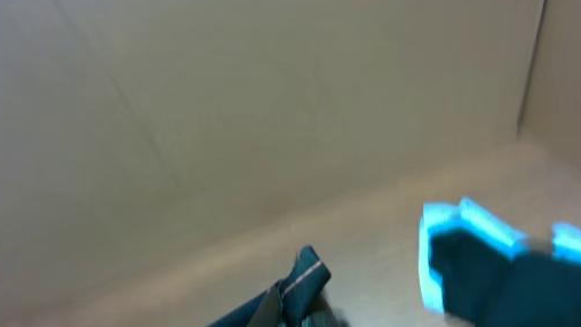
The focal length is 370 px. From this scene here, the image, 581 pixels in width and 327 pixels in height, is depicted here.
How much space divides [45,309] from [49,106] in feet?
1.56

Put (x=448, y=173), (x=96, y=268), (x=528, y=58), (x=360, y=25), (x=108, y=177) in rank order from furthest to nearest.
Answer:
(x=448, y=173)
(x=96, y=268)
(x=528, y=58)
(x=108, y=177)
(x=360, y=25)

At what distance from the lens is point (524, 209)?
0.65 meters

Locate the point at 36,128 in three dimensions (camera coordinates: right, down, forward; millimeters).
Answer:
(-345, -47, 503)

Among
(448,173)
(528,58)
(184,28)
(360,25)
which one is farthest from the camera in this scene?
(448,173)

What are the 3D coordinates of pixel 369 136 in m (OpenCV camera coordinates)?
(0.144, -0.049, 0.676)

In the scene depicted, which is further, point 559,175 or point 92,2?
point 559,175

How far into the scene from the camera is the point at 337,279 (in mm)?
652

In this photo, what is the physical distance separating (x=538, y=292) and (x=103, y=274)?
735 millimetres

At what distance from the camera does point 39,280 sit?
68.2 cm

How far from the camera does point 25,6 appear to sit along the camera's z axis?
415mm

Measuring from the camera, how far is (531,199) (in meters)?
0.67

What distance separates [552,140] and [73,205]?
852mm

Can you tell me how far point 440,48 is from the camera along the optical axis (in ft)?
1.95

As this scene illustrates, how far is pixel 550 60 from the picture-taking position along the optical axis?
61.8 centimetres

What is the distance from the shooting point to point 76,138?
528 mm

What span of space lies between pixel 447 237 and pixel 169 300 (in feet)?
1.73

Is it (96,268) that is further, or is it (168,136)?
(96,268)

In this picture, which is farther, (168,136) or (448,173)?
(448,173)

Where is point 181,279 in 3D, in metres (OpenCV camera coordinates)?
(-0.220, 0.234, 0.741)

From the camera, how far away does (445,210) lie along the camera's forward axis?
2.272ft

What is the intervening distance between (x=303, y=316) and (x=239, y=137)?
0.54m

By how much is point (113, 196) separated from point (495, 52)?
682 mm
